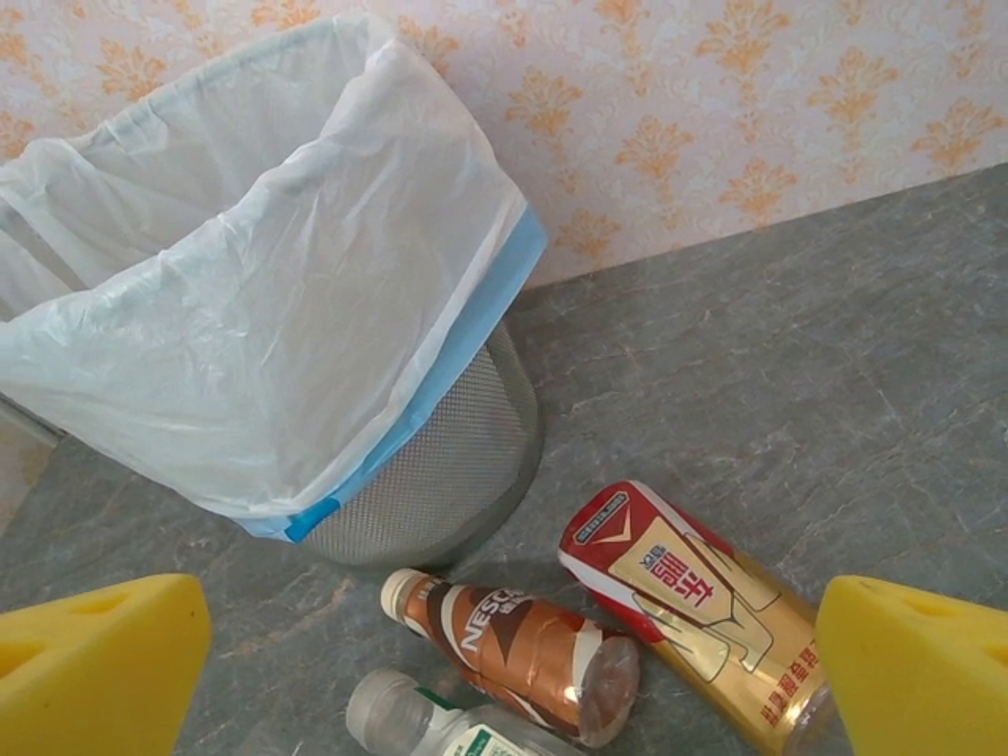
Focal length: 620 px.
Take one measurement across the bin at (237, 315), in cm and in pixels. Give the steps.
True size ≈ 22.8 cm
Edge pixels: (73, 434), (435, 72)
Apparent size = √((435 - 73)² + (434 - 72)²) = 512 px
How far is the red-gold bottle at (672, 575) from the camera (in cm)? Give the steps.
True size ≈ 13.7 cm
Edge pixels: (591, 501), (819, 708)
Apparent size = √((819 - 591)² + (708 - 501)²) = 308 px
Distance = focal length × true size / apparent size = 620 × 13.7 / 308 = 27.6 cm
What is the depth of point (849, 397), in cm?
39.1
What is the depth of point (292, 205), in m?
0.223
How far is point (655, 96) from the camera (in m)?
0.451
